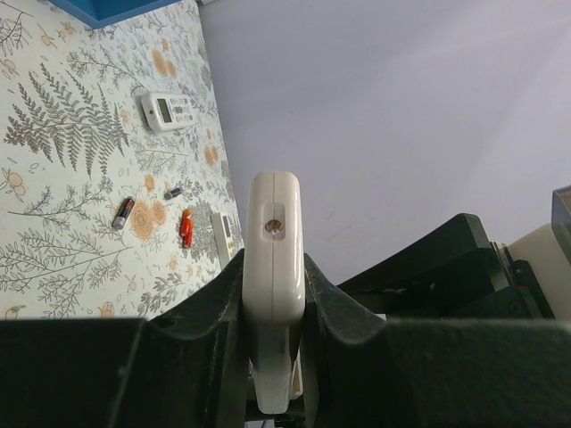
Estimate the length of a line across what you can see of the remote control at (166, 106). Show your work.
Physical size: about 4.9 cm
Endpoints: (164, 93), (171, 129)
Size in the image = sqrt((171 - 164)^2 + (129 - 93)^2) = 37 px
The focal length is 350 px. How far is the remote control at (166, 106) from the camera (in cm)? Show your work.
Depth = focal length * physical size / size in the image = 350 * 4.9 / 37 = 46.4 cm
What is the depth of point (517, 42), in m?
0.696
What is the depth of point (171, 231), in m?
0.453
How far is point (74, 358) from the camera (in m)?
0.032
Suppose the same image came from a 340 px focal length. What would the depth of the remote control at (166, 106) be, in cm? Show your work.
Depth = focal length * physical size / size in the image = 340 * 4.9 / 37 = 45.0 cm
